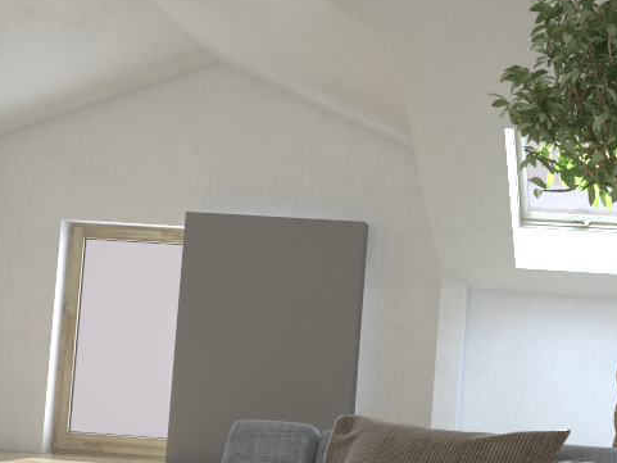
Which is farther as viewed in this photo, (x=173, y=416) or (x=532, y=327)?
(x=173, y=416)

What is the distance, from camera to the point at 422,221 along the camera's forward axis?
33.6 feet

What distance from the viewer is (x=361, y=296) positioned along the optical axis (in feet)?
33.0

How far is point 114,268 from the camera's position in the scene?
36.5 feet

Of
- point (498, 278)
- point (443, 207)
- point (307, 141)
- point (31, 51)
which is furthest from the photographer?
point (307, 141)

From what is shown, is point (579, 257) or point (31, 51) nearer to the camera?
point (579, 257)

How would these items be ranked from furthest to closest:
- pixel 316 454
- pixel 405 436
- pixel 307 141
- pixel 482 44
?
pixel 307 141 > pixel 482 44 > pixel 316 454 > pixel 405 436

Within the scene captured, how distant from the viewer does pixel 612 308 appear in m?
8.90

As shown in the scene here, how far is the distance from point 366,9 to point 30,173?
5.58 metres

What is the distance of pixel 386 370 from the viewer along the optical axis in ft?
33.2

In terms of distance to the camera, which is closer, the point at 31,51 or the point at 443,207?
the point at 443,207

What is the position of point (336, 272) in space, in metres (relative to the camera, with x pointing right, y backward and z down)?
(0.25, -10.05, 0.36)

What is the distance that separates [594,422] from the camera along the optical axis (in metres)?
8.80

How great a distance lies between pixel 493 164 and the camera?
7573 mm

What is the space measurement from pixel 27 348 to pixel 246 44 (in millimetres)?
3722

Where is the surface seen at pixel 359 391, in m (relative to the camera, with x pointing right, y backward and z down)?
(0.45, -10.16, 1.43)

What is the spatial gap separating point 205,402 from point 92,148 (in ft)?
8.69

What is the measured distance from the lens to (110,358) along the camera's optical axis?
36.1ft

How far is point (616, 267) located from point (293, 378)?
305cm

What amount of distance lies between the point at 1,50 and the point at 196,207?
213 centimetres

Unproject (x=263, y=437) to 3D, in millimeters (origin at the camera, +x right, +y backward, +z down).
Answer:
(-106, -2699, 485)

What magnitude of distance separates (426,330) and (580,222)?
2.01m

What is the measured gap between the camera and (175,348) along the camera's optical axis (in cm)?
1031
